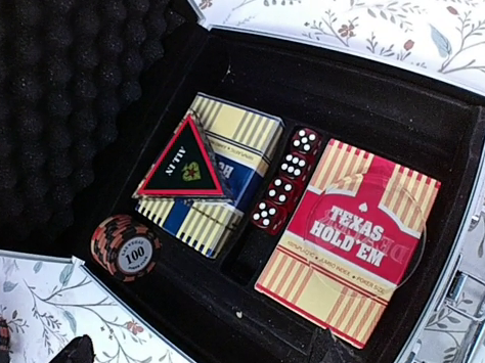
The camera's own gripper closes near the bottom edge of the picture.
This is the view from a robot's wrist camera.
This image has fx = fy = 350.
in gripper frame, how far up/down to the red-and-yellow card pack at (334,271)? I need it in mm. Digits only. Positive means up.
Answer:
-21
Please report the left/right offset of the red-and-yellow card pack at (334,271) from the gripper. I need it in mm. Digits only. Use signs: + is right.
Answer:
65
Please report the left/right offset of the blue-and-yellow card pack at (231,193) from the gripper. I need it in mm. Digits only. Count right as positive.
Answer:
19
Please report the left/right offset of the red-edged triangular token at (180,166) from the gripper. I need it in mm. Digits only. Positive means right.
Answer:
-11
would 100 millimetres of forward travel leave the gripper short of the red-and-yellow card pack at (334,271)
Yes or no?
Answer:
No
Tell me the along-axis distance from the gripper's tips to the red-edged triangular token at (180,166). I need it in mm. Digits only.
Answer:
130
